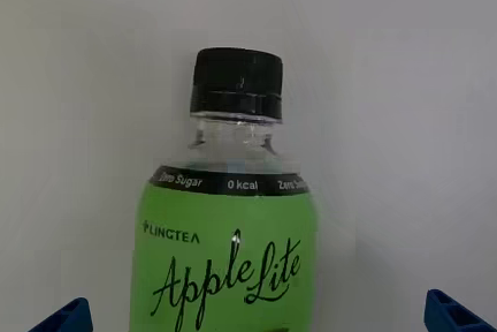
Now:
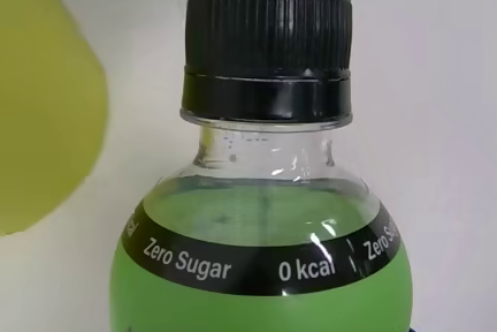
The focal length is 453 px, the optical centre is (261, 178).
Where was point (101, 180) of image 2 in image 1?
out of view
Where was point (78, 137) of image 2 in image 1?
out of view
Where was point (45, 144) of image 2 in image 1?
out of view
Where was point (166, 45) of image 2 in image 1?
out of view
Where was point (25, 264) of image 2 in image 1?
out of view
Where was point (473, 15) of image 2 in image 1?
out of view
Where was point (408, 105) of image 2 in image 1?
out of view
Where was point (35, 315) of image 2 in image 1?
out of view
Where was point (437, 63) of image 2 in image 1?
out of view
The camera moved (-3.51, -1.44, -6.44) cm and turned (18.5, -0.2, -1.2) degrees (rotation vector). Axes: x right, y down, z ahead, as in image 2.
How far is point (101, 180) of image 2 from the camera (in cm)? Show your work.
Match in image 1: out of view, so can't triangulate
Estimated depth ≈ 26.7 cm
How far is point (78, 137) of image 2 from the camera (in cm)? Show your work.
Match in image 1: out of view, so can't triangulate
Estimated depth ≈ 25.5 cm
